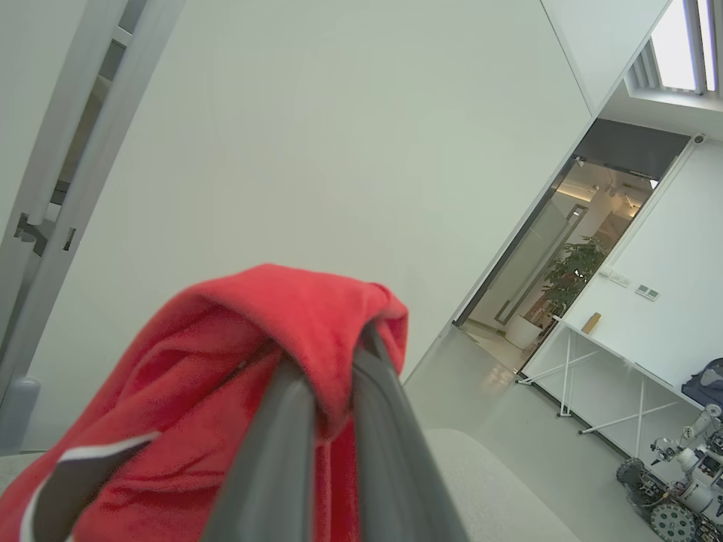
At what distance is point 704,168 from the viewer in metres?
3.278

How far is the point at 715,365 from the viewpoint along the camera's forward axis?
2.943 metres

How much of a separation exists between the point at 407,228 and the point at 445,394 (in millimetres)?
2113

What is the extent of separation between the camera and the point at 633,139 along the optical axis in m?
3.828

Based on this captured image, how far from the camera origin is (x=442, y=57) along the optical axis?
26.06 inches

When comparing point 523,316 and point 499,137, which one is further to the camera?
point 523,316

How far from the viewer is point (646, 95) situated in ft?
10.675

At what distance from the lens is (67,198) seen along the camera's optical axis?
443 mm

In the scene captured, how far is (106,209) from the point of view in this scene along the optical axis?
0.476 metres

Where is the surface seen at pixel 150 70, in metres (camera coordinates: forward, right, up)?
(0.426, -0.261, 0.250)

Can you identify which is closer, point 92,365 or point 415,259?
point 92,365

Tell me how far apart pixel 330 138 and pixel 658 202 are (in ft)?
12.744

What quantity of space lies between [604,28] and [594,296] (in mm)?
3260

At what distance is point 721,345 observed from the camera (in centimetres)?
296.9

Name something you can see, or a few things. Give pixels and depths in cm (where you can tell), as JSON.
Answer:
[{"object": "potted plant", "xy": [573, 272], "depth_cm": 415.1}, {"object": "clothing", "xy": [261, 362]}]

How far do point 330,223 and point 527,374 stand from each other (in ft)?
12.228

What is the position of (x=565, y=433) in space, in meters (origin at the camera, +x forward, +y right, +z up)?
(3.147, 1.642, -1.322)

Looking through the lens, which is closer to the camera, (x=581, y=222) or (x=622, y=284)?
(x=622, y=284)
